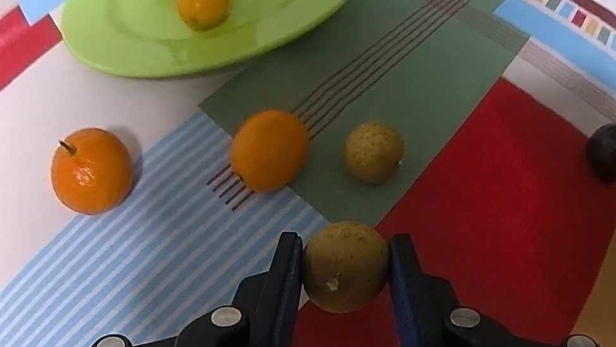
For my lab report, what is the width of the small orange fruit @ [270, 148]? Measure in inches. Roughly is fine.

1 inch

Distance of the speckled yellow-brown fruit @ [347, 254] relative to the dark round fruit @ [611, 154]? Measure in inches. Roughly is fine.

6 inches

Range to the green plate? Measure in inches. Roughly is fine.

9 inches

